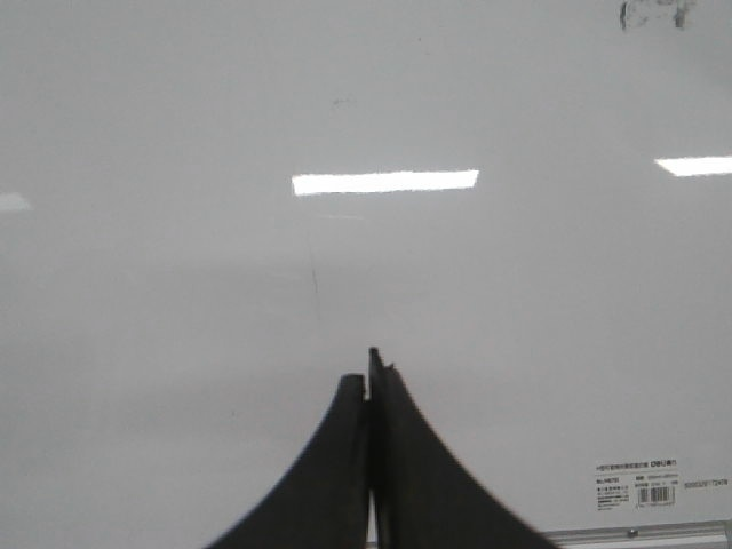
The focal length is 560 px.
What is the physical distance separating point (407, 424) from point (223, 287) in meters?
0.235

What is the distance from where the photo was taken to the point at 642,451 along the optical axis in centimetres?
32.4

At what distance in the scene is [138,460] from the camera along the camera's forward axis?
317 millimetres

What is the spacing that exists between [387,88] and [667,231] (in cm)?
17.4

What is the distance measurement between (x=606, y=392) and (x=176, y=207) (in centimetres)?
26.0

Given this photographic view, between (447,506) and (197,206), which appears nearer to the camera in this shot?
(447,506)

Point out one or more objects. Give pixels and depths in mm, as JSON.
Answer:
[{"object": "whiteboard", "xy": [170, 286], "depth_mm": 308}, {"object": "printed label", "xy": [651, 491], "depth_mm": 326}]

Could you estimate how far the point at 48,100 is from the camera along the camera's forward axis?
29.8 cm

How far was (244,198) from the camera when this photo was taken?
305 mm

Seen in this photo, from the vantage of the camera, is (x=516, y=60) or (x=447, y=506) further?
(x=516, y=60)

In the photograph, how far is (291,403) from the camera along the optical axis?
315 mm

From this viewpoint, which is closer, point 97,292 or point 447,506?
point 447,506

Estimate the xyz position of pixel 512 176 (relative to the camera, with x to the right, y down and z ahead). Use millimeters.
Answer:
(83, -46, 310)

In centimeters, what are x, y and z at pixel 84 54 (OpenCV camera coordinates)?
(-14.5, -10.8, 29.6)

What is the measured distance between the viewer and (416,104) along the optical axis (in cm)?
30.5

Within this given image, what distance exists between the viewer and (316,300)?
31.1 centimetres

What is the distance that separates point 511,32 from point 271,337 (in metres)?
0.210

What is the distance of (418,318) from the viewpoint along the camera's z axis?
12.36 inches
